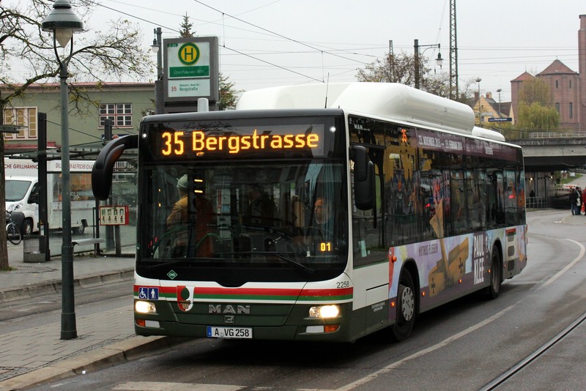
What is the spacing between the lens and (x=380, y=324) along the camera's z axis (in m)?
9.18

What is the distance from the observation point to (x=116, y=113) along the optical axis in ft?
195

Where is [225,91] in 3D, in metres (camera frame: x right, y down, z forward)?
(-4.33, -6.70, 53.51)

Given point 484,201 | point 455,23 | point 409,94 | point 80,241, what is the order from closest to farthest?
point 409,94 < point 484,201 < point 80,241 < point 455,23

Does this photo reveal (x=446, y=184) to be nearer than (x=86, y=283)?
Yes

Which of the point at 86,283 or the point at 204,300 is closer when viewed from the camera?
the point at 204,300

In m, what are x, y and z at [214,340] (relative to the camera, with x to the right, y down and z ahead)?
(-1.00, 1.84, 10.57)

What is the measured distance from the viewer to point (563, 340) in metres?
9.92

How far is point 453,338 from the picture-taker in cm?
1030

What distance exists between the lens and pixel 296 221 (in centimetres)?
826

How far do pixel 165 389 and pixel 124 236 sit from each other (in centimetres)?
1719

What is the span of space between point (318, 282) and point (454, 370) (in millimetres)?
1623

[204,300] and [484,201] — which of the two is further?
[484,201]

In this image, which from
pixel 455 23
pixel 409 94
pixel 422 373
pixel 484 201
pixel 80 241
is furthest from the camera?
pixel 455 23

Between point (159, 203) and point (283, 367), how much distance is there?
2.16m

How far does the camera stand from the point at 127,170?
83.1ft

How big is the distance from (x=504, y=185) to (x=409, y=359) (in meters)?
6.74

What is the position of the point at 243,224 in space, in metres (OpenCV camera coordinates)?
(-0.50, 0.29, 8.37)

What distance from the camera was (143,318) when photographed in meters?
8.76

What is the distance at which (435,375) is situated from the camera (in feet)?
26.3

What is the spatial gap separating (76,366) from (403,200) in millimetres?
4194

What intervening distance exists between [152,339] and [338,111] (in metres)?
3.57

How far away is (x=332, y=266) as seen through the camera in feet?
26.9
